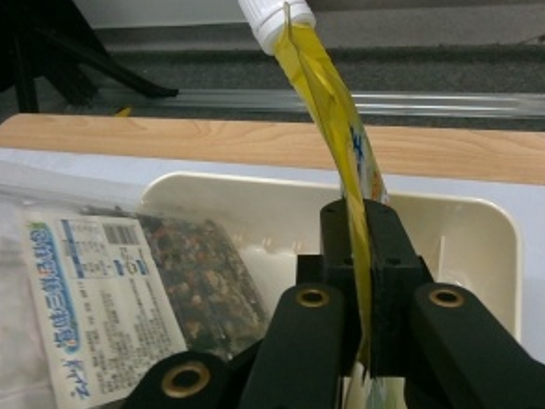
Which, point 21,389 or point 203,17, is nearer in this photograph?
point 21,389

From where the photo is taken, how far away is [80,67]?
5.024 ft

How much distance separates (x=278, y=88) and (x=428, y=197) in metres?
1.199

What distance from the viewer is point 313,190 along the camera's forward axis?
249 mm

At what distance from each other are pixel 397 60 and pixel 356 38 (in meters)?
0.184

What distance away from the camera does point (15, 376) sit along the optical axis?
15.3cm

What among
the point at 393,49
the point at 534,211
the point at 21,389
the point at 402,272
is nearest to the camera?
the point at 402,272

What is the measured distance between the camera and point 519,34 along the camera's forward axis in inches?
46.36

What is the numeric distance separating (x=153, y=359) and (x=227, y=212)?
13.8 cm

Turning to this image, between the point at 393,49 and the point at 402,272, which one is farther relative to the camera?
the point at 393,49

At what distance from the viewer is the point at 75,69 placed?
1.503m

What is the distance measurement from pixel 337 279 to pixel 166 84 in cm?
154.9

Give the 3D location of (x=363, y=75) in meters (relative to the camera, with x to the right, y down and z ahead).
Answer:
(0.293, -0.413, 1.267)

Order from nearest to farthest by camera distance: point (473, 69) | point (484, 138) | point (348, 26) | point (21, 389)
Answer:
point (21, 389) → point (484, 138) → point (473, 69) → point (348, 26)

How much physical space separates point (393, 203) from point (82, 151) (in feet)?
1.252

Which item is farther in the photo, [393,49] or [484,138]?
[393,49]

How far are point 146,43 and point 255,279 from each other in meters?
1.547

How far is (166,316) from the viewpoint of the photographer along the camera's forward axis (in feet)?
0.671

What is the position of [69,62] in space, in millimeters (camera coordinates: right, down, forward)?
(-687, -488, 1469)

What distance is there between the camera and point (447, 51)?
1220 millimetres

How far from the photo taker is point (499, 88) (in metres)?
1.100

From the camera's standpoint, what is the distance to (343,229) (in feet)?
0.311

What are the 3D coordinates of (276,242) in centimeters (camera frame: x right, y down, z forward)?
(0.4, 3.0, 32.2)
